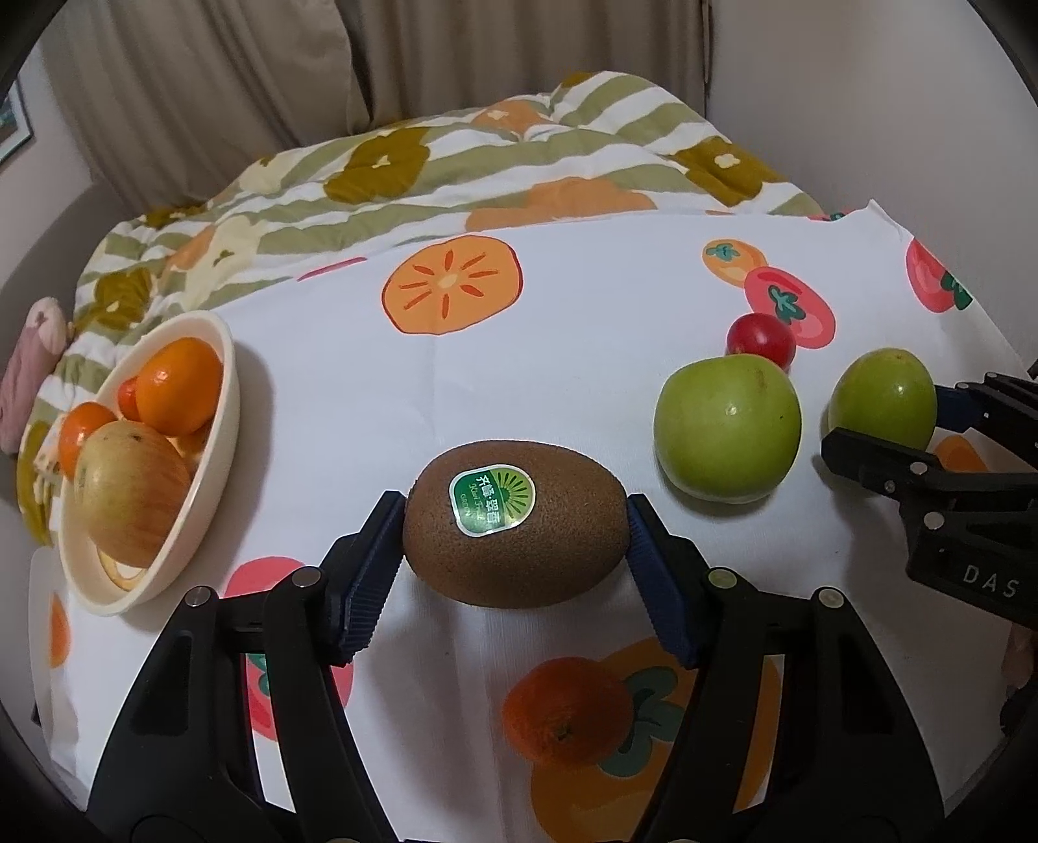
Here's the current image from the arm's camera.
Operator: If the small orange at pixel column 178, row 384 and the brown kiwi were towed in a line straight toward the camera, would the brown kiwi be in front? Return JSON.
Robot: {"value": "yes"}
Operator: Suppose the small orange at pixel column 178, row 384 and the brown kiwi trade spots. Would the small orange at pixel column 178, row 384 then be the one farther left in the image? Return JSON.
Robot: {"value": "no"}
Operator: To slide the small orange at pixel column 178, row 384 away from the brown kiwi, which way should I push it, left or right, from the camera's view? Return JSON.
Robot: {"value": "left"}
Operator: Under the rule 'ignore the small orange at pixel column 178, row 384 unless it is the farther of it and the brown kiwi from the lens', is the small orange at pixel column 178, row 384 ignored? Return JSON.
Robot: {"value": "no"}
